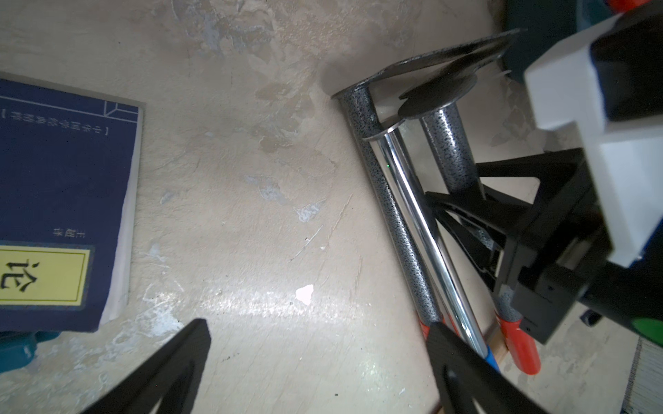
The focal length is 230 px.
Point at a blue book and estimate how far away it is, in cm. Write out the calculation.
Pixel: (70, 137)
Endpoints: (69, 330), (71, 93)
Span in the image = √((71 − 69)² + (330 − 93)²) = 237 px
Physical span ≈ 12.8 cm
Distance = focal length × physical span / span in the image = 230 × 12.8 / 237 = 12.4 cm
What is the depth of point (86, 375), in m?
0.155
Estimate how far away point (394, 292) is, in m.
0.237
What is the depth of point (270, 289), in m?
0.193
